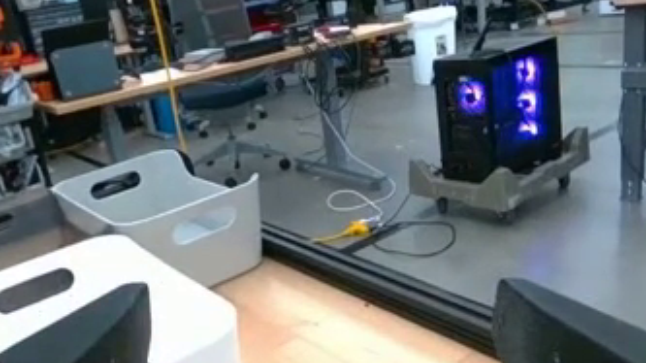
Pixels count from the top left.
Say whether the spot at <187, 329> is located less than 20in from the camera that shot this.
Yep.
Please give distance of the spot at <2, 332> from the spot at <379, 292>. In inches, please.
Close to 10.3in.
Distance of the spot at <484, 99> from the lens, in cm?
218.9cm.
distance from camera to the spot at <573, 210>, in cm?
Close to 227.0cm.
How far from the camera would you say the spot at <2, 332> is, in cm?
It's roughly 37.3cm from the lens.
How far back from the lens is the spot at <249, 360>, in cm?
Looks like 42.4cm.
